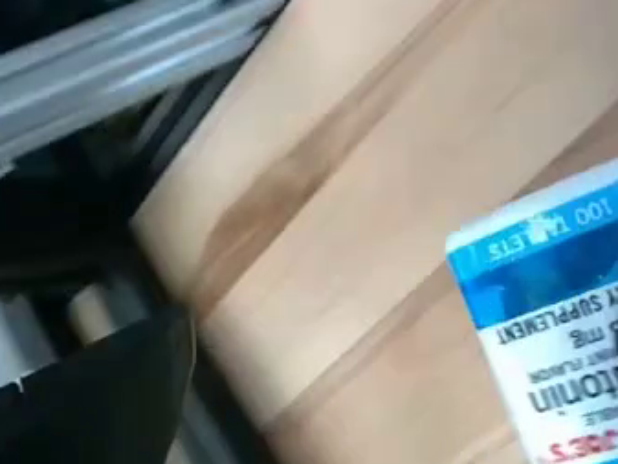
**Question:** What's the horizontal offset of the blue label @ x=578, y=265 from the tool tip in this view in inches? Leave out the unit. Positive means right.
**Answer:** 1.2

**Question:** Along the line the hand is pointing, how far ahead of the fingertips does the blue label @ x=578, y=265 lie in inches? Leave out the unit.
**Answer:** 0.4

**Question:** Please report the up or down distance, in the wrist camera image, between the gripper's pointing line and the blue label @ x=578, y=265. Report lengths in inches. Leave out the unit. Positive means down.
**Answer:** -0.4

